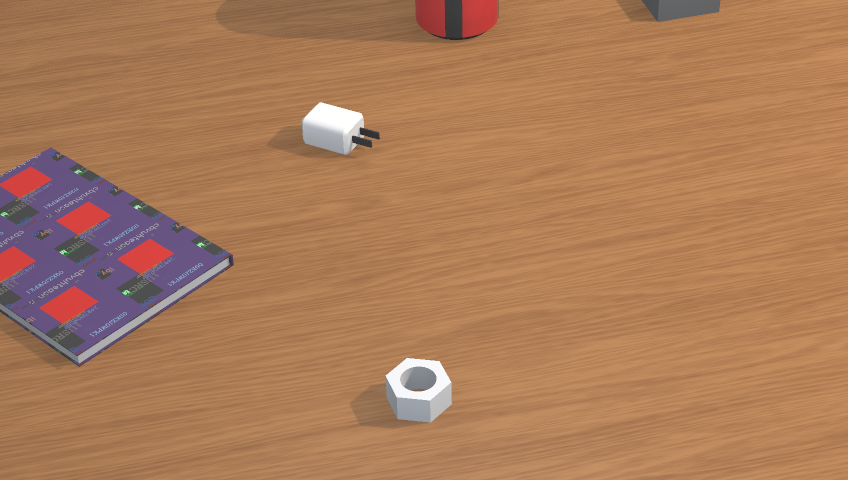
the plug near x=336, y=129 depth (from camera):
1.34 m.
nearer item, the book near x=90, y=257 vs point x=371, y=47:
The book near x=90, y=257.
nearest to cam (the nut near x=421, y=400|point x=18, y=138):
The nut near x=421, y=400.
